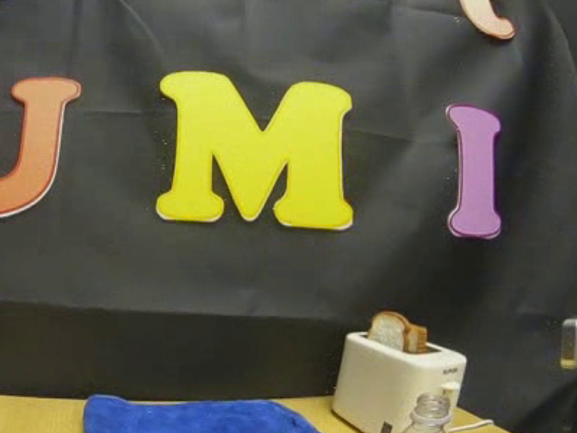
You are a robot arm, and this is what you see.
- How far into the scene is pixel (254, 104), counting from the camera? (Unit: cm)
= 80.2
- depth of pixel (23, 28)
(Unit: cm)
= 72.5
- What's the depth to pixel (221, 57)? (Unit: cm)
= 80.4
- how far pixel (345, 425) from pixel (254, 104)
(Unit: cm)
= 62.4
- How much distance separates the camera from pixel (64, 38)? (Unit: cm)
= 74.5
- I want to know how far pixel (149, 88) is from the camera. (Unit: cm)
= 76.0
